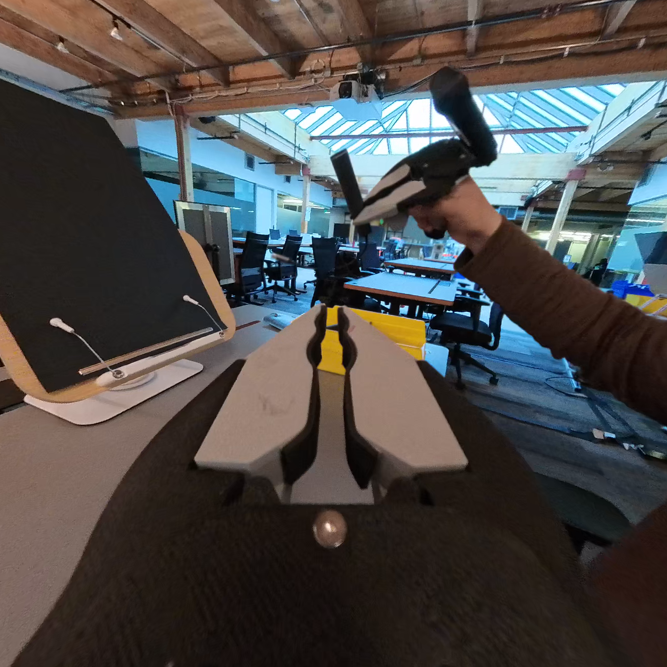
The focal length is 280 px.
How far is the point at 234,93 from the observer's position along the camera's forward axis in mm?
4563

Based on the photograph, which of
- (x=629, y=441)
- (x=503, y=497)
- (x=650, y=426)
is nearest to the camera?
(x=503, y=497)

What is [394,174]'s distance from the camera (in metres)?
0.38

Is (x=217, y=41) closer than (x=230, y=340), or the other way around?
(x=230, y=340)

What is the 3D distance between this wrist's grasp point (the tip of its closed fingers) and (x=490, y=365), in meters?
3.02

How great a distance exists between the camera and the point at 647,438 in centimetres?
182.9

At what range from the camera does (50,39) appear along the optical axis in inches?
163.61

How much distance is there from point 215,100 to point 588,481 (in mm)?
6698

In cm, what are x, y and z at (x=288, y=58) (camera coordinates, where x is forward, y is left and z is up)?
(395.6, 64.1, 388.2)

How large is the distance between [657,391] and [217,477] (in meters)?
0.50

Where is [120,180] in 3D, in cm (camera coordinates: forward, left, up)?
(48.8, 37.2, 26.6)

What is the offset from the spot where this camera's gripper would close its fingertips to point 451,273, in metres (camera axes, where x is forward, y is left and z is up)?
(2.716, -1.213, 0.603)

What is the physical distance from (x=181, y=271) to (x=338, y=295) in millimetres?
1920

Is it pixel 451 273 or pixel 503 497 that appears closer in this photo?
pixel 503 497

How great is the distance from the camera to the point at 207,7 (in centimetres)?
333.9

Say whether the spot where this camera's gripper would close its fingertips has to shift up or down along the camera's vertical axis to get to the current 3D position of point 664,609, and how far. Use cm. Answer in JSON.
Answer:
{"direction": "down", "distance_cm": 24.7}

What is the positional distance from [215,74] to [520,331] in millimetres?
6028

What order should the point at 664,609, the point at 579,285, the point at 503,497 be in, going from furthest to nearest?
the point at 579,285
the point at 664,609
the point at 503,497

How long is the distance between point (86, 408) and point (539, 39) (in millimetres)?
4953

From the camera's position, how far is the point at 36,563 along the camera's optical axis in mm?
238

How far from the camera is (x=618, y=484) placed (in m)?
1.43

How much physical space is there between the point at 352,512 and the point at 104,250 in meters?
0.52

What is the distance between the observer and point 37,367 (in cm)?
31.2

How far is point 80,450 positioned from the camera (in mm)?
355

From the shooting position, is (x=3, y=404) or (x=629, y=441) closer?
(x=3, y=404)

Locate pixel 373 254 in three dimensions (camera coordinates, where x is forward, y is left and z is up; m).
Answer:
(3.763, -0.544, 1.063)

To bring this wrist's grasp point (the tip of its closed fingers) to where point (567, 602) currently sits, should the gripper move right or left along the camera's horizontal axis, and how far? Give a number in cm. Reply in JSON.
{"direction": "right", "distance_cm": 3.7}
